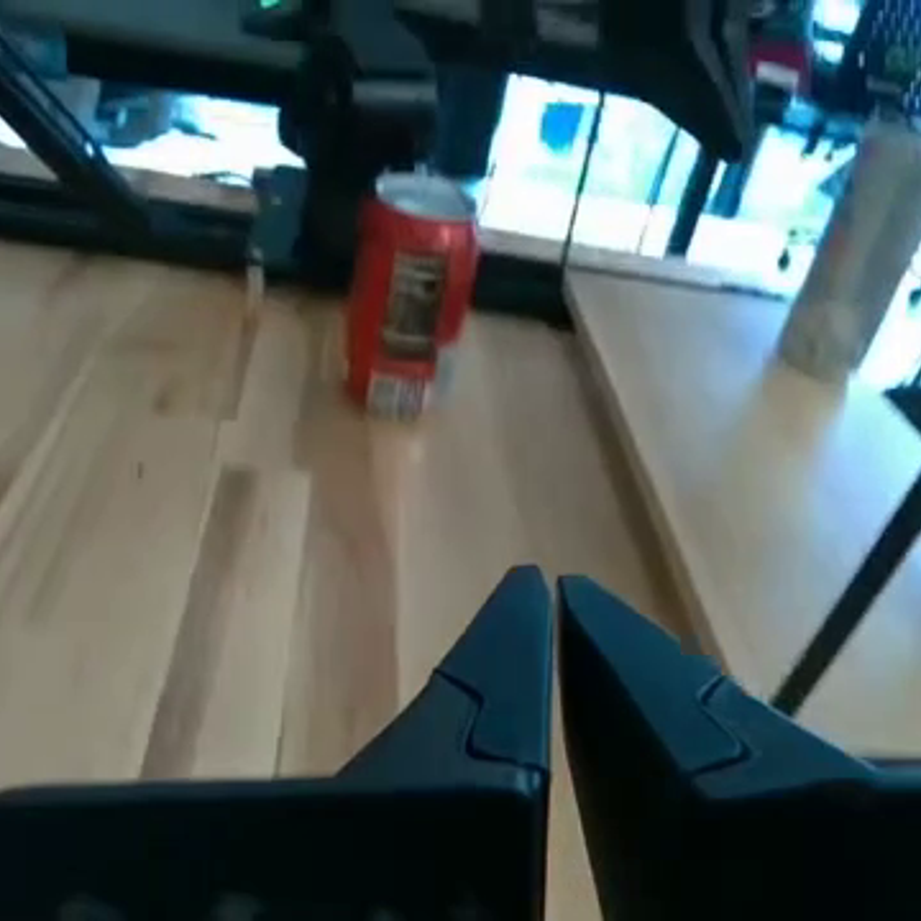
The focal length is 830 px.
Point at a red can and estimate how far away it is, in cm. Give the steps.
Position in the image: (415, 254)
Edge pixels: (393, 415), (428, 177)
Span in the image = √((428 - 393)² + (415 - 177)²) = 241 px
Real span ≈ 13.1 cm
Distance = focal length · real span / span in the image = 830 · 13.1 / 241 = 45.1 cm
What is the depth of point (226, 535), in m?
0.376
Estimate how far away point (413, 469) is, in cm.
44.4
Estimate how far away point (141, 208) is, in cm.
56.8
